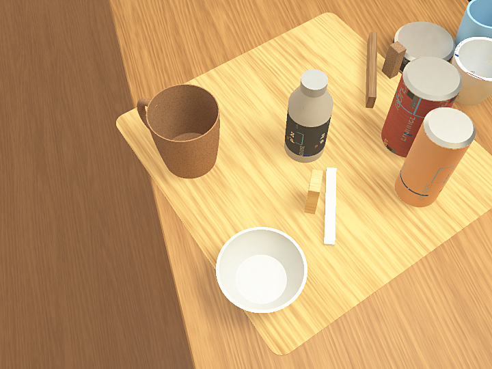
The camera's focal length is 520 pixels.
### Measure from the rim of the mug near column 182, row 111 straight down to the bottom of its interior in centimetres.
9

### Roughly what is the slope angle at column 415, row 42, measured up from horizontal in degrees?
0

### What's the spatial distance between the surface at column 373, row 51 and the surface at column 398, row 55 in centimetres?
5

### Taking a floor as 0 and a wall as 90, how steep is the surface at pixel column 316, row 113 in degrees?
63

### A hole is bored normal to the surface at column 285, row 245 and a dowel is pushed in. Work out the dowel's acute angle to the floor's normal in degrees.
65

